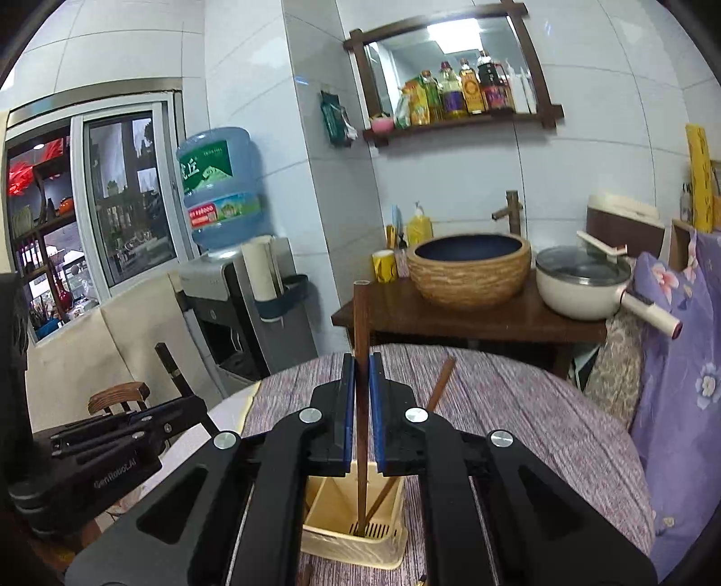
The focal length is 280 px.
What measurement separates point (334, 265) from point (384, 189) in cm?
43.1

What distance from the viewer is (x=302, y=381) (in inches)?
21.78

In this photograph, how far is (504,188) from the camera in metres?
0.856

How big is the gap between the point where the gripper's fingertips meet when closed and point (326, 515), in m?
0.182

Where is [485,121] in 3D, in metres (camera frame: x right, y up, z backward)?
(0.418, 0.569, -0.737)

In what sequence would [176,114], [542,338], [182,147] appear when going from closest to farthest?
[542,338] → [182,147] → [176,114]

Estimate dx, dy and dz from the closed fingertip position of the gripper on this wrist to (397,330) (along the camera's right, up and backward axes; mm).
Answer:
(97, -69, -615)

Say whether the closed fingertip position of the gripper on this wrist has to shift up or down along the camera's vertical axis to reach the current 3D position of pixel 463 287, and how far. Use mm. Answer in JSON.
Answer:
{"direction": "up", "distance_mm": 45}

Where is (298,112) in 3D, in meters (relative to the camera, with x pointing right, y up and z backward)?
(-0.187, 0.533, -0.692)

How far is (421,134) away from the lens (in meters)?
0.922

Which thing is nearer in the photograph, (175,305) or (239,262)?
(239,262)

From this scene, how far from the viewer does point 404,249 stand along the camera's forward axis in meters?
1.002

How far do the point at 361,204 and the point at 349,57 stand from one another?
0.698 m

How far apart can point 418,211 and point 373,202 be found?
7.42 inches

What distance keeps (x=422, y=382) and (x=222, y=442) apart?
18.52 inches

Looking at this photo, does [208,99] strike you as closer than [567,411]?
No

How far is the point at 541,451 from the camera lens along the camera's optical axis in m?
0.277

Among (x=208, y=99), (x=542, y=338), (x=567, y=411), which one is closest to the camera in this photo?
(x=567, y=411)

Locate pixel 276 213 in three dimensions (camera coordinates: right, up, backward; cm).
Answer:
(-28.7, 26.4, -88.7)

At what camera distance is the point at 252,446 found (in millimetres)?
67

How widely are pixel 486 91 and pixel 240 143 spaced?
0.802 m

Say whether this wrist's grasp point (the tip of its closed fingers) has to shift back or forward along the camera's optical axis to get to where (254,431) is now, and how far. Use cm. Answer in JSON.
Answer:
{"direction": "forward", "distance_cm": 29.6}

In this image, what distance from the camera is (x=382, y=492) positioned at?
0.181 m

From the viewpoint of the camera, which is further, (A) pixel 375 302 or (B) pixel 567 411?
(A) pixel 375 302

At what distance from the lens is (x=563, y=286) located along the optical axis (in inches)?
19.68

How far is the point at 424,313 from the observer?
0.744m

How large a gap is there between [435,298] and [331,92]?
79.4cm
